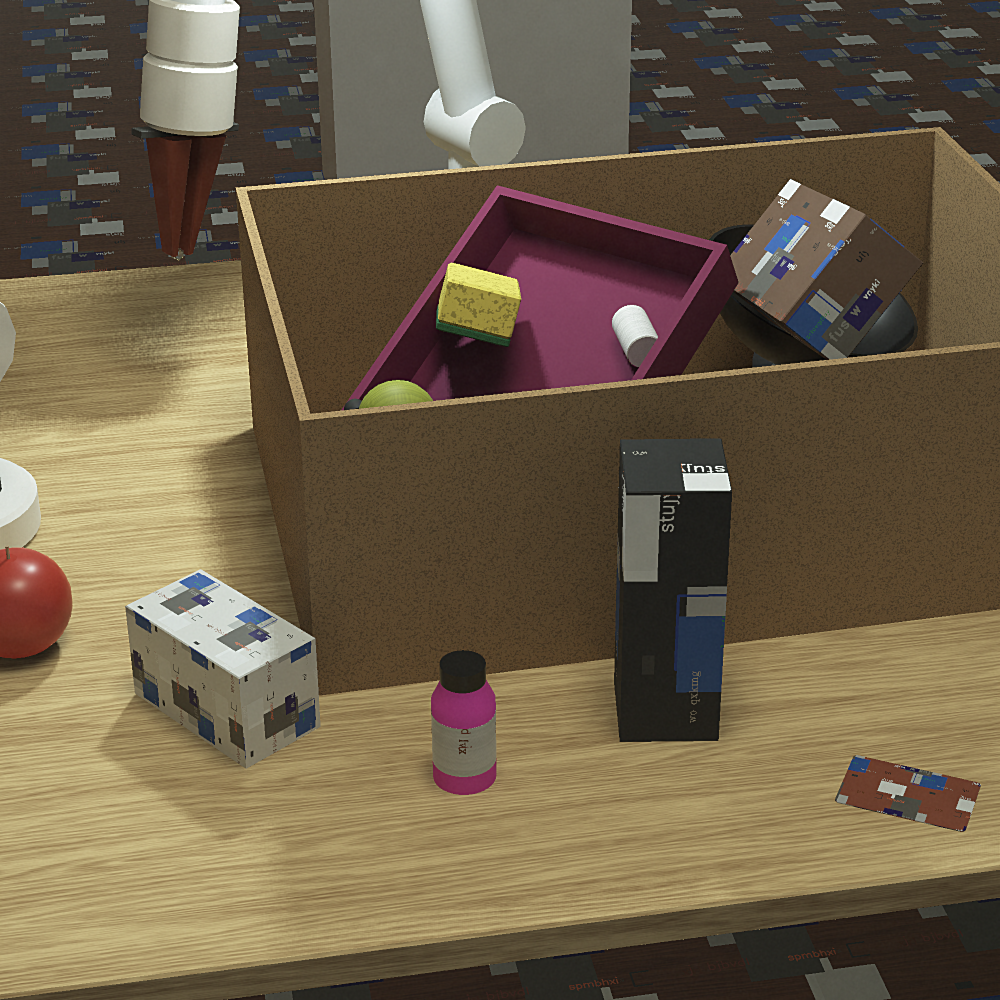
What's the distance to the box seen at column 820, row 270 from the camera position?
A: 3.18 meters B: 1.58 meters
B
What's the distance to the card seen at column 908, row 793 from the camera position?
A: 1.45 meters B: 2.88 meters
A
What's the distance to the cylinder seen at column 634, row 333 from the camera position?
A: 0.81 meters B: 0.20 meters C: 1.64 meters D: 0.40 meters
C
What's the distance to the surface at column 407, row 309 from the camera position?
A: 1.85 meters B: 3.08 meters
A
